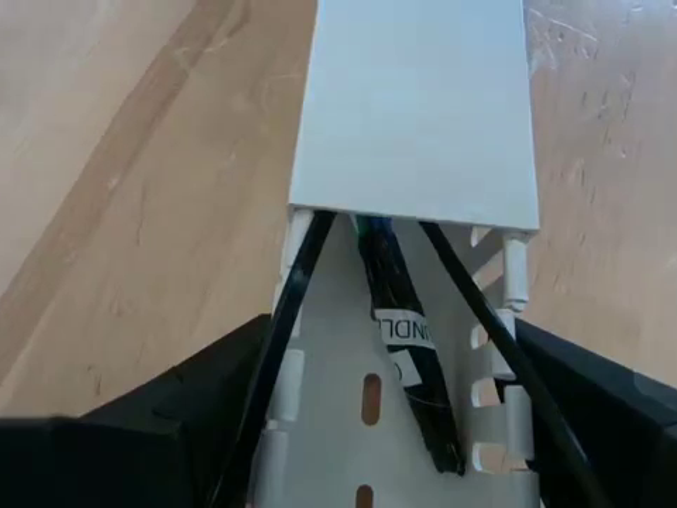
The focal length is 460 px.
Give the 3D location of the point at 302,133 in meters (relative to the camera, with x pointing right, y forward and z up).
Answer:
(-0.007, 0.091, 0.024)

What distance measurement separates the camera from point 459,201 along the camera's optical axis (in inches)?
3.52

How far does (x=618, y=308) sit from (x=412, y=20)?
0.369 feet

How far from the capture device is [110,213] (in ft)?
0.472

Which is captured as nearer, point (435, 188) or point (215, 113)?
point (435, 188)

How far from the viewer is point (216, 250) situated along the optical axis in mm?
143

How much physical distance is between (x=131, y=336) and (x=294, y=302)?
7.2cm

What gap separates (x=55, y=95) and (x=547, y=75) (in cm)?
18.3

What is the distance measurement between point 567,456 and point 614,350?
0.284 ft

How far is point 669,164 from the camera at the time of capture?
0.558 ft

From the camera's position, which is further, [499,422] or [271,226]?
[271,226]

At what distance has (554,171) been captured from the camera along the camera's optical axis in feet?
0.540

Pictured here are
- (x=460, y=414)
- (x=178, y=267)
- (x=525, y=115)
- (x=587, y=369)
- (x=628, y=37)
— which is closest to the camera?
(x=587, y=369)

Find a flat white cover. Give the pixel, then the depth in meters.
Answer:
[418, 115], 0.094 meters

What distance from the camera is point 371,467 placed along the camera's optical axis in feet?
0.406

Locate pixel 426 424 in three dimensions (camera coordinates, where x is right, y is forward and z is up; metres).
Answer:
(0.023, 0.119, -0.045)

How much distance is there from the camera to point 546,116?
0.173 metres

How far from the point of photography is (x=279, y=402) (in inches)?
3.19
